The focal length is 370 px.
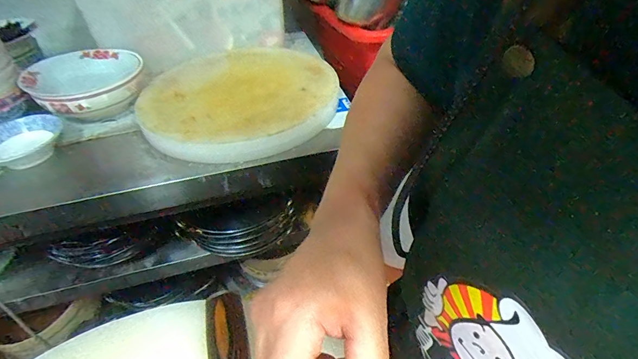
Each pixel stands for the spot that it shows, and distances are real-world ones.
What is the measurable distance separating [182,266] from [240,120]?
41.0cm

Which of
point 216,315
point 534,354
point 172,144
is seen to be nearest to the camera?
point 534,354

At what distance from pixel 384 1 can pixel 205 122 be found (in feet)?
1.602

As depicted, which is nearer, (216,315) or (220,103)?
(216,315)

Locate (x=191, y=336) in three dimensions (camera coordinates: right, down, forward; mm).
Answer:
(-112, 138, 326)

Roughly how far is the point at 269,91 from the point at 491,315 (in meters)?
0.611

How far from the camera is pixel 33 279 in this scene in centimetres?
77.7

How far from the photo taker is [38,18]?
797 millimetres

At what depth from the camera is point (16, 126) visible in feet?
2.093

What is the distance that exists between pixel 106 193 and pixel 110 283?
372 millimetres

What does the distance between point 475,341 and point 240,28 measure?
2.771 feet

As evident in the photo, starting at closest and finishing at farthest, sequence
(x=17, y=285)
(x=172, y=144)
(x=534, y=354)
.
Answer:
1. (x=534, y=354)
2. (x=172, y=144)
3. (x=17, y=285)

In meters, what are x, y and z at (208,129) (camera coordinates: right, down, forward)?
(-0.186, -0.084, 0.626)

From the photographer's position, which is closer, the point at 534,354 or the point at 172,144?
the point at 534,354

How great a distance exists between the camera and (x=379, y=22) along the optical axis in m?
0.829

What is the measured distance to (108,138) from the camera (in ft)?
2.222

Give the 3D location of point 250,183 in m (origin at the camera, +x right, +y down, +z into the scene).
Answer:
(-0.120, 0.006, 0.649)

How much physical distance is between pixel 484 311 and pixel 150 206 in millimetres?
566

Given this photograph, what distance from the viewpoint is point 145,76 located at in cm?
75.0

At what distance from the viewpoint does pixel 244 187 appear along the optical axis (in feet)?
2.135

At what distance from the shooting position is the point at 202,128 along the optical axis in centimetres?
63.2

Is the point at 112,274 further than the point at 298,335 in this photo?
Yes

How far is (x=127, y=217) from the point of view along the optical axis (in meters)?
0.618
